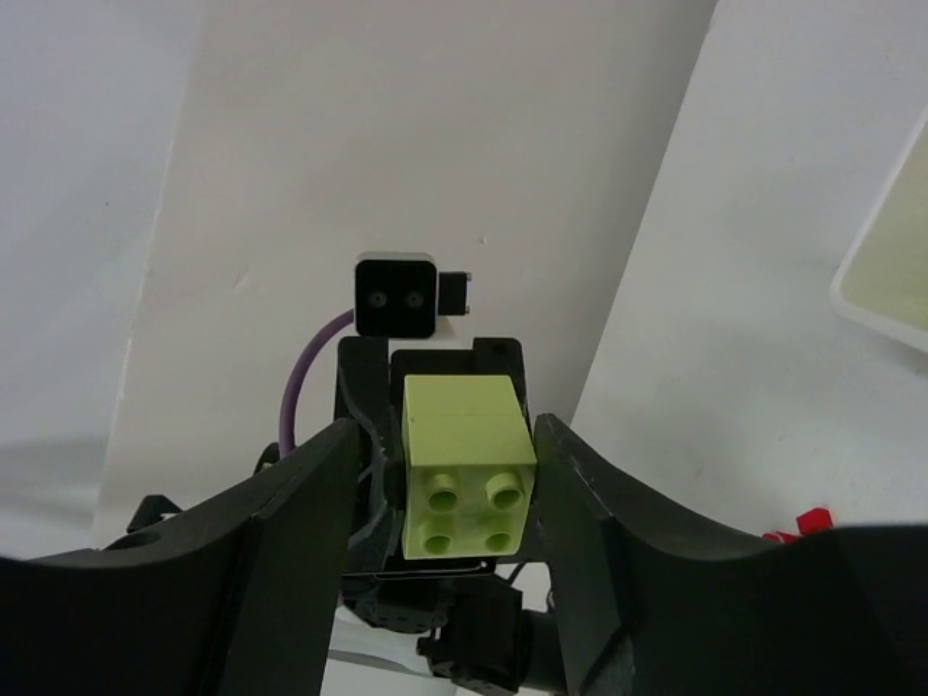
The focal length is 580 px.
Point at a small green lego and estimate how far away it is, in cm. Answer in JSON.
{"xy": [466, 431], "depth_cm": 14.8}
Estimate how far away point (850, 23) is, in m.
0.388
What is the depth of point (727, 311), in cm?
44.2
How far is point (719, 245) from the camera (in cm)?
47.8
